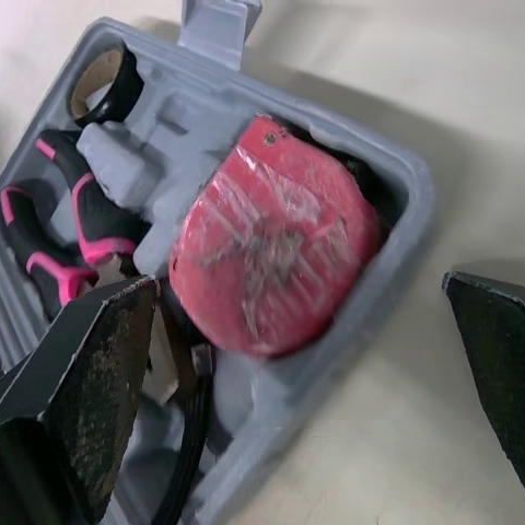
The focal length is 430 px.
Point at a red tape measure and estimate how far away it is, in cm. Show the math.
Position in the image: (270, 246)
Edges: (209, 339), (333, 156)
Apparent size = sqrt((333 - 209)**2 + (339 - 156)**2) = 221 px
Real size ~ 5.4 cm
Depth = focal length * real size / apparent size = 430 * 5.4 / 221 = 10.5 cm
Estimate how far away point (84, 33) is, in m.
0.18
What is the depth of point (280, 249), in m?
0.10
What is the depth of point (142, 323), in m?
0.10
